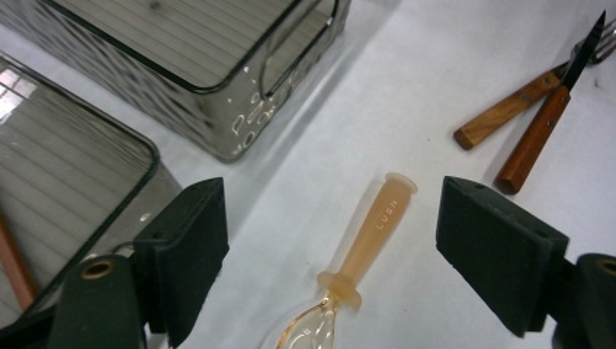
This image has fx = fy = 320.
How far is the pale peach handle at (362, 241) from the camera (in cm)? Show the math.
Actual size ≈ 8.3 cm
Edges: (336, 296), (396, 175)
Size in the image = √((396 − 336)² + (296 − 175)²) = 135 px
Distance from the camera = focal length × actual size / size in the image = 320 × 8.3 / 135 = 19.7 cm
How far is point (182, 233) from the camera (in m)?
0.069
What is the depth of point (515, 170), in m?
0.200
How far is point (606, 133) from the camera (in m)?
0.236
